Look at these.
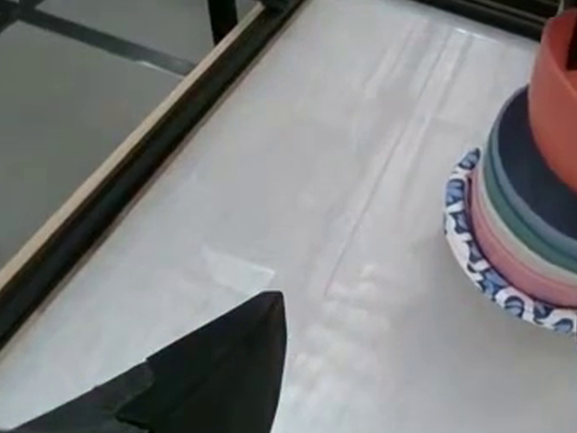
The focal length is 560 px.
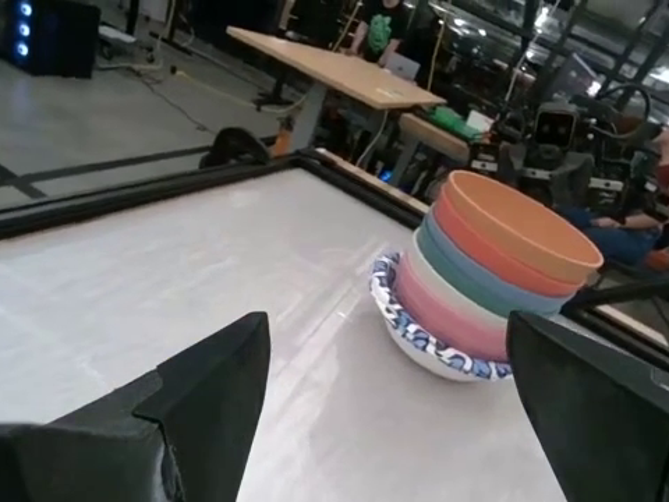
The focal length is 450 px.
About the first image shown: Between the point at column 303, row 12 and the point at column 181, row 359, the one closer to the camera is the point at column 181, row 359.
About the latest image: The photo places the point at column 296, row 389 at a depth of 35.6 centimeters.
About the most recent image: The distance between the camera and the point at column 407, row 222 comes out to 79.7 centimeters.
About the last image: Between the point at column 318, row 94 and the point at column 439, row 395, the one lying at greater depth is the point at column 318, row 94.
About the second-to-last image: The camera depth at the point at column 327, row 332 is 42.9 centimeters.
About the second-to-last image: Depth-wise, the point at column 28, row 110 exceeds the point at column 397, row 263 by 135.8 centimeters.
